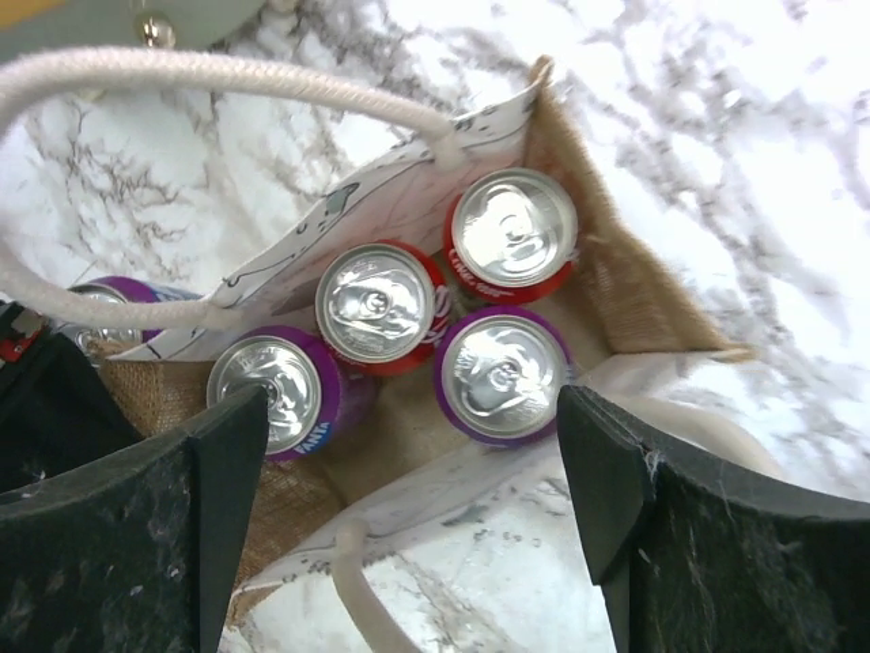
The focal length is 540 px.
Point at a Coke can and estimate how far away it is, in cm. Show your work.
Location: (382, 302)
Endpoints: (353, 365), (413, 246)
Size in the image = √((413 − 353)² + (365 − 246)²) = 133 px
Real size ≈ 6.1 cm
Depth = focal length × real size / size in the image = 540 × 6.1 / 133 = 24.8 cm
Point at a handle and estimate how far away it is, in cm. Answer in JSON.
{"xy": [34, 78], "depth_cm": 11.9}
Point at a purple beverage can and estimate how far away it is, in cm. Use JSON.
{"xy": [106, 289], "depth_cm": 25.6}
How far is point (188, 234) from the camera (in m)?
0.37
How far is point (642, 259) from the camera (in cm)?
20.1
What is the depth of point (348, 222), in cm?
23.5
